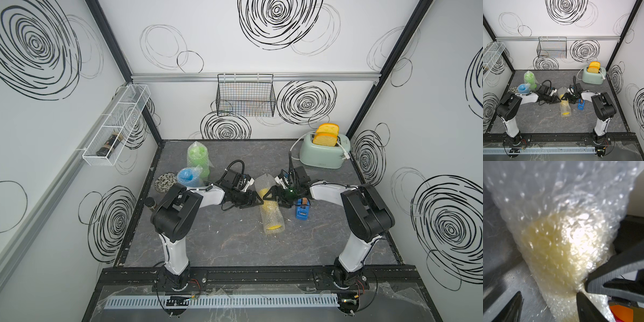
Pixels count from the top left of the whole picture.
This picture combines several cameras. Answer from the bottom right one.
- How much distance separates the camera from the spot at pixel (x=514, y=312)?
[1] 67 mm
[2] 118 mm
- [1]
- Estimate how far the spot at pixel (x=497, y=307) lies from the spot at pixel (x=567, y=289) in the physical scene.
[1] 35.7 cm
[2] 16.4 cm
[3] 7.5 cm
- [3]
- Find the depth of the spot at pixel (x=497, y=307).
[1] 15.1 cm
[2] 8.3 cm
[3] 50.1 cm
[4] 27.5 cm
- [2]
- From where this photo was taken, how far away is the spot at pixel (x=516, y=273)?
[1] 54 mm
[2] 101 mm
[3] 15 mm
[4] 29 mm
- [2]
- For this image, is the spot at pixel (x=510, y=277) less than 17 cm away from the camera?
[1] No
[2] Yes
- [2]
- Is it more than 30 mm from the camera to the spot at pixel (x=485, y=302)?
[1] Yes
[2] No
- [1]
